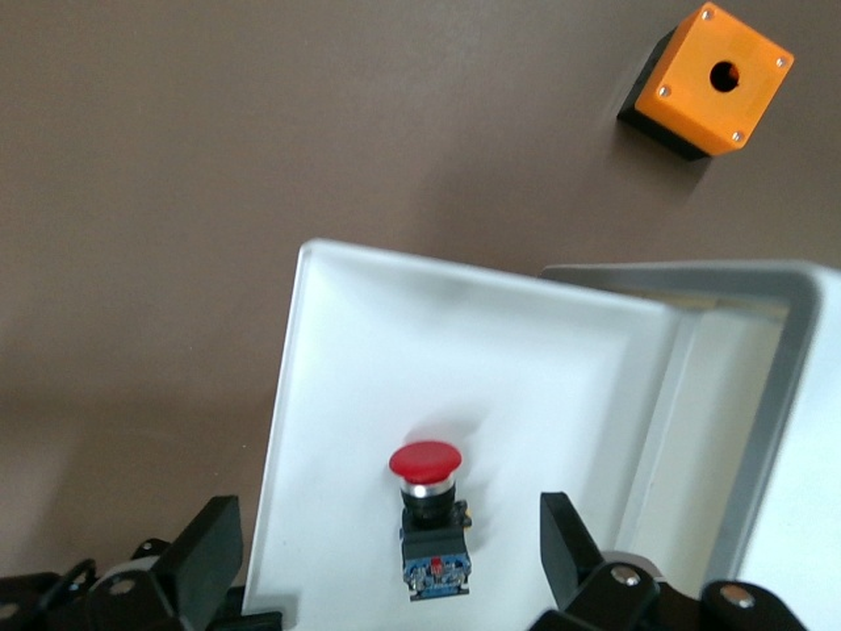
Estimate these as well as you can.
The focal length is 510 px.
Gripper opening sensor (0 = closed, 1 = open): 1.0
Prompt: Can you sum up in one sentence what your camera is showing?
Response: A red push button lies in a white tray between two black gripper fingers, with an orange and black box on the brown surface beyond.

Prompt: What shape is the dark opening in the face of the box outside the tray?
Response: Round

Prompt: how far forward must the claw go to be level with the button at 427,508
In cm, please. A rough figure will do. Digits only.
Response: 9

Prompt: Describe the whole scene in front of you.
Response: I see a brown surface with a white tray that holds a red mushroom-head push button attached to a black and blue base. A grey-rimmed white container sits at the right, next to the tray, and an orange and black box with a hole in its face is at the upper right. My black gripper fingers show at the bottom of the view.

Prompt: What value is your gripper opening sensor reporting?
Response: 1.0

